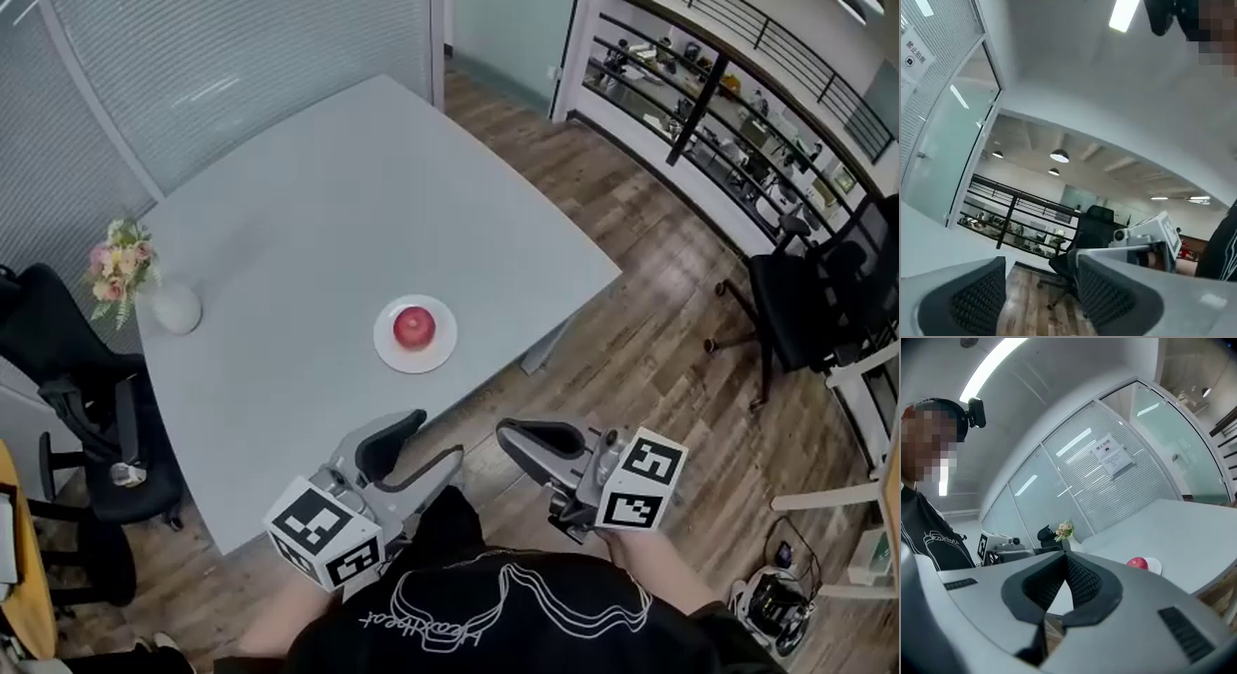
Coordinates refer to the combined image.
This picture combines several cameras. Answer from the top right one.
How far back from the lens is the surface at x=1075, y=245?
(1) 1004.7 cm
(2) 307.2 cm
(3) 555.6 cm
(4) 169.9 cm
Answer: (4) 169.9 cm
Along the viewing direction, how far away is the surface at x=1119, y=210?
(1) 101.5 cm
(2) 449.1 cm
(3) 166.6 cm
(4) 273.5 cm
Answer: (2) 449.1 cm
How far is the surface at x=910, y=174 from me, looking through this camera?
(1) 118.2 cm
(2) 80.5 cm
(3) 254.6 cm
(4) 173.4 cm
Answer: (2) 80.5 cm
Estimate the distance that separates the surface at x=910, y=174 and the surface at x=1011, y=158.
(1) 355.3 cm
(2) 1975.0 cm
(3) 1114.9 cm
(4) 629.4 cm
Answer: (1) 355.3 cm
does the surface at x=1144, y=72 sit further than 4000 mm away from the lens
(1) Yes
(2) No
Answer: (2) No
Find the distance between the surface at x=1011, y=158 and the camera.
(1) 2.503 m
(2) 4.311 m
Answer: (2) 4.311 m
